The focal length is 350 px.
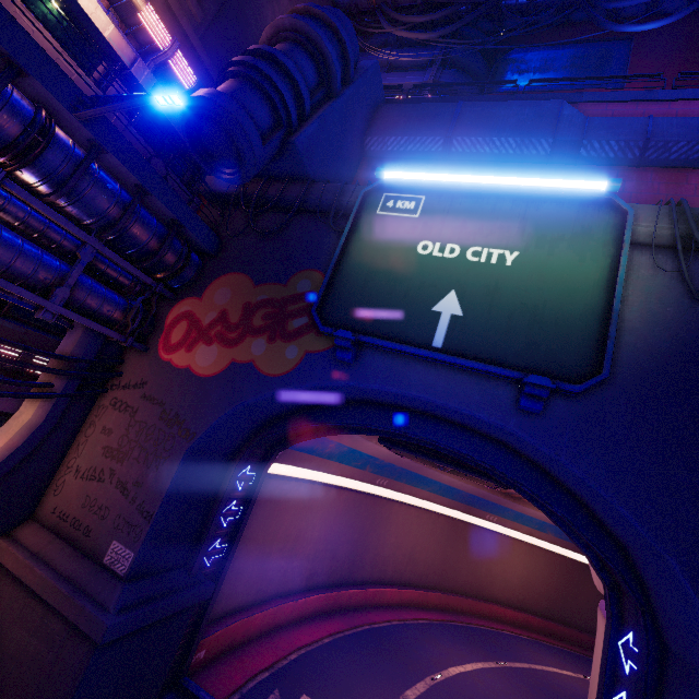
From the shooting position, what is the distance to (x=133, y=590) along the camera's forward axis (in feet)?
32.8

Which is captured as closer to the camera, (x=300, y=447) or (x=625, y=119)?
(x=625, y=119)

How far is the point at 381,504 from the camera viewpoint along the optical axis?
27391 millimetres

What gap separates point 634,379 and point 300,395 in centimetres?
898

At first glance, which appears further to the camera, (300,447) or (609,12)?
(609,12)

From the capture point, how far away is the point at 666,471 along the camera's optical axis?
7.53 m

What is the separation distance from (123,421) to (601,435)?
14073 millimetres

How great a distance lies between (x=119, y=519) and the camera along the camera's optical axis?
10.6 m

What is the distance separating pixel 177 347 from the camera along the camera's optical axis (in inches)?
492

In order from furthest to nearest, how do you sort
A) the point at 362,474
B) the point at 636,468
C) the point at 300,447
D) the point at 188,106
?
the point at 362,474 → the point at 300,447 → the point at 188,106 → the point at 636,468

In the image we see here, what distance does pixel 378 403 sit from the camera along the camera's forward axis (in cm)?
1219

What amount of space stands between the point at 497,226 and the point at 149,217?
10.8m

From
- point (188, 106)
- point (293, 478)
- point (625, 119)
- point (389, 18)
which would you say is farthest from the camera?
point (389, 18)

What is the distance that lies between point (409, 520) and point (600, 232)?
27.4 metres

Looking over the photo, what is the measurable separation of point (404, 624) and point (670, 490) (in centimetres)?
2545

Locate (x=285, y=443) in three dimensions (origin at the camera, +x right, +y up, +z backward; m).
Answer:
(-2.75, -4.07, -15.05)

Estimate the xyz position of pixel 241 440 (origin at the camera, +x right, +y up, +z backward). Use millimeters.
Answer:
(-3956, -3353, -12852)

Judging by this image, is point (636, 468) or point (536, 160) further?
point (536, 160)

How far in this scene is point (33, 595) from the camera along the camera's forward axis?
1000 cm

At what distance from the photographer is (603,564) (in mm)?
10836

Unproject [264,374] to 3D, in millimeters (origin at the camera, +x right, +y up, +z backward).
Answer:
(-2692, -782, -11117)

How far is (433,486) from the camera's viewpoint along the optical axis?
30.4 metres

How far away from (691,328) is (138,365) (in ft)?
54.1
